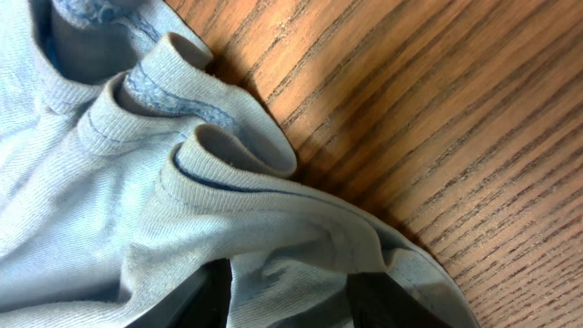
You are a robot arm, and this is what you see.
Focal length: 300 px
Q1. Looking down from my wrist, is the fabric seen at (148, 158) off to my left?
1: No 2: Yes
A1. 2

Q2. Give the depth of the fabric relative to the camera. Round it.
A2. 4 in.

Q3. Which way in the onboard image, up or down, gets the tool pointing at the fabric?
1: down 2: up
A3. 2

